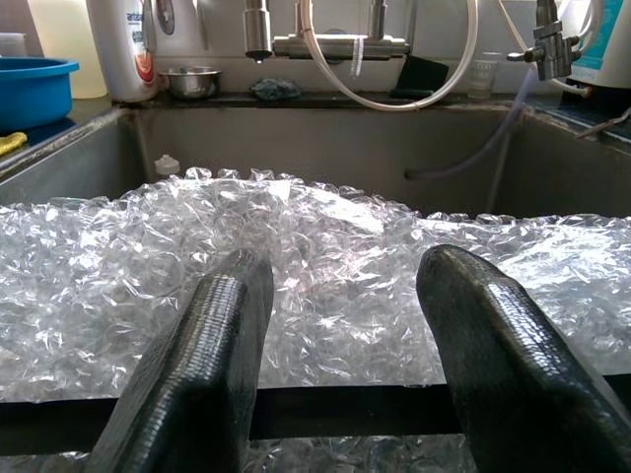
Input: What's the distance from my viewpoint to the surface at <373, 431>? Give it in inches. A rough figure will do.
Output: 4 in
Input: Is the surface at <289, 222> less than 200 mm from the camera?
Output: Yes
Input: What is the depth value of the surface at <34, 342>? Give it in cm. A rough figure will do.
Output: 11 cm
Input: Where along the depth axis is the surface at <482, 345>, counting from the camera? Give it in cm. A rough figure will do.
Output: 7 cm
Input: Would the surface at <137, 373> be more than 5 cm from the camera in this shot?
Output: Yes
